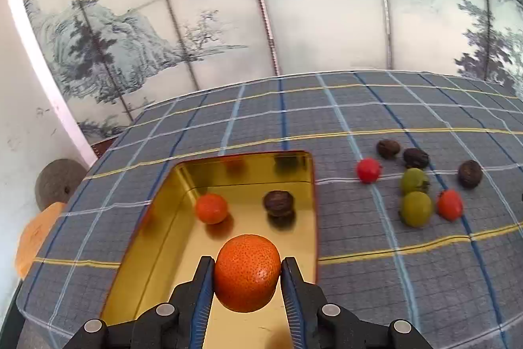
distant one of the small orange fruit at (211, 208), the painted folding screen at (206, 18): painted folding screen
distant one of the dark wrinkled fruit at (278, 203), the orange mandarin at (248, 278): dark wrinkled fruit
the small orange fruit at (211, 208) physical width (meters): 0.038
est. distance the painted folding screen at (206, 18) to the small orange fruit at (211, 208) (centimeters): 102.1
